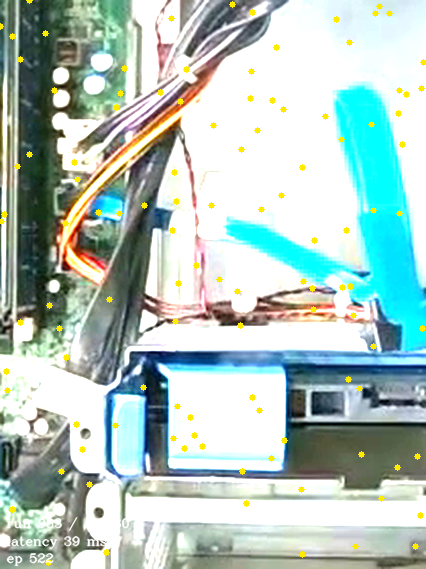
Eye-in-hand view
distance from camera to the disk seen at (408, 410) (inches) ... 7
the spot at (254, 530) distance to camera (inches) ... 13
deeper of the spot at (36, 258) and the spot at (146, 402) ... spot at (36, 258)
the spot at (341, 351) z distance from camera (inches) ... 8
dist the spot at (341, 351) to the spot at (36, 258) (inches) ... 6
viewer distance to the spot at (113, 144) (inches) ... 11
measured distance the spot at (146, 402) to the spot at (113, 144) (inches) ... 5
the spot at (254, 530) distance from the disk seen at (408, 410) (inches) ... 7
